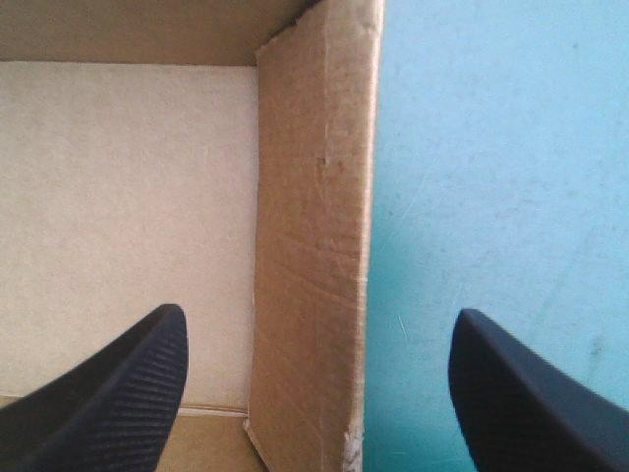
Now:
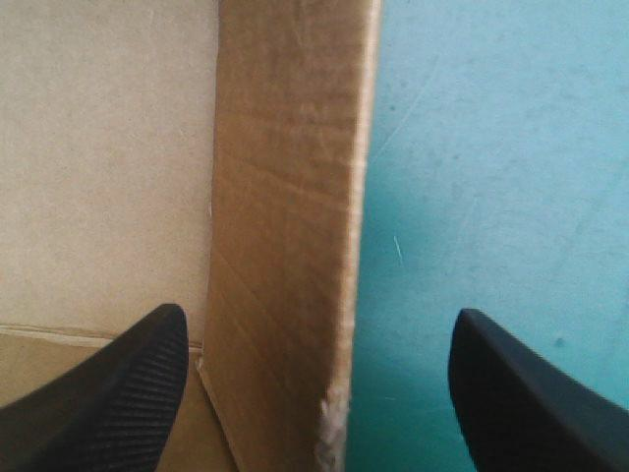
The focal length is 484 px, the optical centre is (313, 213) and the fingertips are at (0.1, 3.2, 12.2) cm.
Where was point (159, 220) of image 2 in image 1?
[211, 307]
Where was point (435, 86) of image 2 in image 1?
[423, 196]
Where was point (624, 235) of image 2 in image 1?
[582, 309]
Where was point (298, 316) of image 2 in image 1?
[327, 379]
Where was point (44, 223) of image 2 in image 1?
[122, 313]
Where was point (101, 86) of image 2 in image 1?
[168, 205]
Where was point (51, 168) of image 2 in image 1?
[128, 269]
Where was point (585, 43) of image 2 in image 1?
[538, 160]
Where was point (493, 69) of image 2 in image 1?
[468, 181]
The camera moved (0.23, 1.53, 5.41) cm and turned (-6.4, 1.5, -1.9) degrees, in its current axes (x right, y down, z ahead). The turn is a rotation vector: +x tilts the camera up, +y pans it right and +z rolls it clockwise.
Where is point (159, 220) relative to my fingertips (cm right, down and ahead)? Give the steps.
In image 1: (211, 307)
Lens distortion: small
Corrected for the turn = (211, 307) rotated by (6.4, -1.5, 1.9) degrees = (197, 249)
Parallax in x = 197 − 159 = 38 px
Pixels from centre = 197 − 313 = -116 px
Depth = (focal length × move right − pixels from centre × move ahead) / parallax = (484 × 0.23 − (-116) × 5.41) / 38 = (111.32 − (-627.56)) / 38 = 738.88 / 38 = 19.4 cm
Right of the camera = (x − centre x) × depth / focal length = (159 − 313) × 19.4 / 484 = -6.2 cm
Down from the camera = (y − centre y) × depth / focal length = (220 − 213) × 19.4 / 484 = 0.3 cm
From the fingertips = (right, down, depth) − fingertips = (-6.2, 0.3, 19.4) − (0.1, 3.2, 12.2) = (-6.3, -2.9, 7.2) cm
If I closed now, would that point be between the fingertips? no
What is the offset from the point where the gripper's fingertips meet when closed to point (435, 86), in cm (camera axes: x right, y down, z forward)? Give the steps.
In image 1: (423, 196)
Lens distortion: small
Corrected for the turn = (423, 196) rotated by (6.4, -1.5, 1.9) degrees = (412, 145)
Parallax in y = 145 − 86 = 59 px
Pixels from centre = 145 − 213 = -68 px
Depth = (focal length × move down − pixels from centre × move ahead) / parallax = (484 × 1.53 − (-68) × 5.41) / 59 = (740.52 − (-367.88)) / 59 = 1108.4 / 59 = 18.8 cm
Right of the camera = (x − centre x) × depth / focal length = (435 − 313) × 18.8 / 484 = 4.7 cm
Down from the camera = (y − centre y) × depth / focal length = (86 − 213) × 18.8 / 484 = -4.9 cm
From the fingertips = (right, down, depth) − fingertips = (4.7, -4.9, 18.8) − (0.1, 3.2, 12.2) = (4.6, -8.1, 6.6) cm
If I closed now, would that point be between the fingertips? no
